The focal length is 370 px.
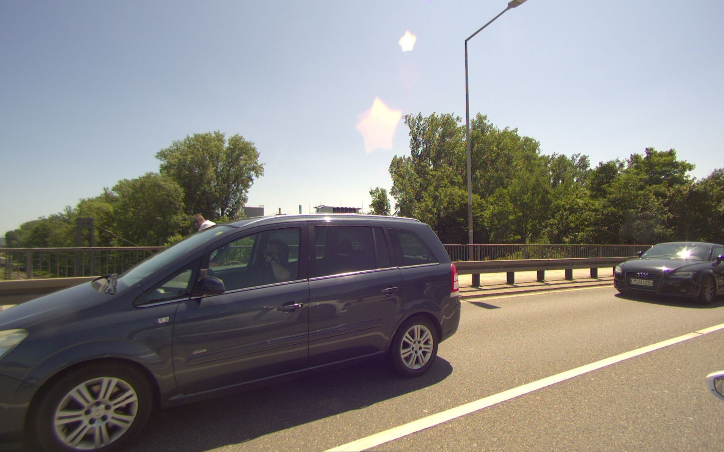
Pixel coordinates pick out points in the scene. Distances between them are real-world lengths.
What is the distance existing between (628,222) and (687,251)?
796 inches

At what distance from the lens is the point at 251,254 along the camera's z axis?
10.0ft

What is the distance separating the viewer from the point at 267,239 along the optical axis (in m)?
3.13

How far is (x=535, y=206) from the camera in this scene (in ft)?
144

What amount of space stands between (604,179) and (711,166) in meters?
7.02

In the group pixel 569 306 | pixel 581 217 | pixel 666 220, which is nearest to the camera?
pixel 569 306

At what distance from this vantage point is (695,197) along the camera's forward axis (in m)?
26.8

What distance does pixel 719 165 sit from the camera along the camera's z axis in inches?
1123

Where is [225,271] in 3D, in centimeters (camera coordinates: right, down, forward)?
(-109, 33, 292)

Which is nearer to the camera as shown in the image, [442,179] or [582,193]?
[582,193]

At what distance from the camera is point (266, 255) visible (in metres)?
3.17

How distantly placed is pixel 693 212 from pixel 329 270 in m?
34.8

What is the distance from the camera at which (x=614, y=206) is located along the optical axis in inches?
1101

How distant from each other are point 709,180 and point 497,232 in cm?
1936

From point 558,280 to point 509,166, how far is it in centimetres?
5923

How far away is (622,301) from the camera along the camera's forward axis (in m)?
8.05

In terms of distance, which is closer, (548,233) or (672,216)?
(672,216)

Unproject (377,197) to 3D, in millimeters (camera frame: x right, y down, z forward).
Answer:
(1514, -3520, 44307)

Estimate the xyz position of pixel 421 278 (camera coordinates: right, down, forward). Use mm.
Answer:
(576, 490, 3807)

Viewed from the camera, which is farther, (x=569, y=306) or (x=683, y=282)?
(x=683, y=282)

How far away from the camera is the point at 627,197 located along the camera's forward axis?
1304 inches

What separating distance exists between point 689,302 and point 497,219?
127 feet

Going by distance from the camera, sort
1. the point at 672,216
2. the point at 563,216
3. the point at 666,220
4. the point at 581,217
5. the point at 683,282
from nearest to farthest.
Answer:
the point at 683,282
the point at 672,216
the point at 666,220
the point at 581,217
the point at 563,216
